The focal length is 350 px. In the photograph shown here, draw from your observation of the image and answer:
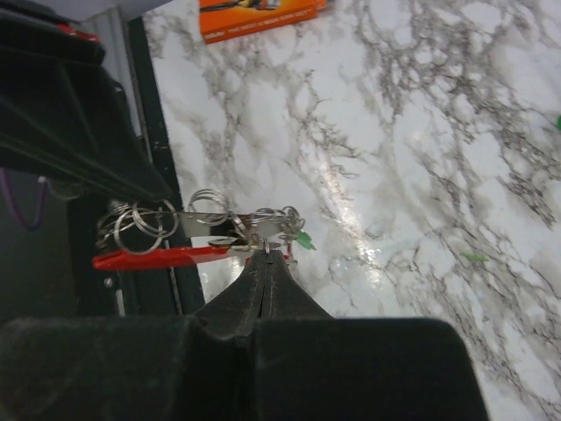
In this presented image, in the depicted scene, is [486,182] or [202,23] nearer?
[486,182]

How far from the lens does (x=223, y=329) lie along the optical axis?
0.069 meters

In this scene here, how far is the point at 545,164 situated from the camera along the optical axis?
37.4 cm

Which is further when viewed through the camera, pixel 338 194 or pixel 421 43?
pixel 421 43

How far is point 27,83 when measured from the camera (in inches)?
6.18

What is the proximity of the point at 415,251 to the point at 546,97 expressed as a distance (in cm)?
24.3

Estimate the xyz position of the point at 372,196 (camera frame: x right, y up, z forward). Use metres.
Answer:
(0.104, 0.019, 0.400)

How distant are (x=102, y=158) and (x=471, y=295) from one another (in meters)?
0.351

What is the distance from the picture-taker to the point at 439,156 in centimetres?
40.0

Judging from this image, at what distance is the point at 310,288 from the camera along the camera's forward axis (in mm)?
379

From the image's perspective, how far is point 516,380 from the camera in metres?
0.316

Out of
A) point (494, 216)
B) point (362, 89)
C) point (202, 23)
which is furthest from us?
point (202, 23)

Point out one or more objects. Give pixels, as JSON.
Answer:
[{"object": "green tag", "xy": [304, 239]}]

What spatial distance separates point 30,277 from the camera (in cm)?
44.9

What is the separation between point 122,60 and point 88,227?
0.281 meters

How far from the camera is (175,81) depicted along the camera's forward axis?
51.6 cm

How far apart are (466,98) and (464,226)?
164 millimetres

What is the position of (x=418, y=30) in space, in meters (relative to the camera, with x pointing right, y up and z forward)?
(0.184, 0.247, 0.462)
